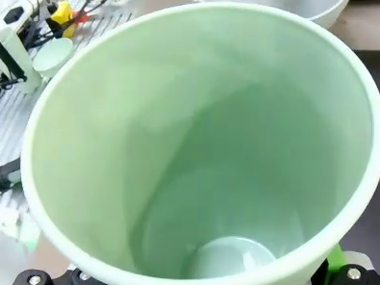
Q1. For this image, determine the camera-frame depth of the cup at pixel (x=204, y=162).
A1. It's roughly 15.8 centimeters from the lens.

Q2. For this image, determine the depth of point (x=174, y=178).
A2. It's roughly 15.7 centimeters from the lens.

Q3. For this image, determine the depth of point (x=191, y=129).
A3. It's roughly 14.6 centimeters from the lens.

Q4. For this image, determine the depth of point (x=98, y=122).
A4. It's roughly 11.8 centimeters from the lens.

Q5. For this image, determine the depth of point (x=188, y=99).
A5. It's roughly 13.7 centimeters from the lens.

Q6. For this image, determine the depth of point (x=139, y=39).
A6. It's roughly 11.7 centimeters from the lens.

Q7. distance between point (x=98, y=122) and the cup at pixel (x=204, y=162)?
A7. I'd say 5.7 centimeters.

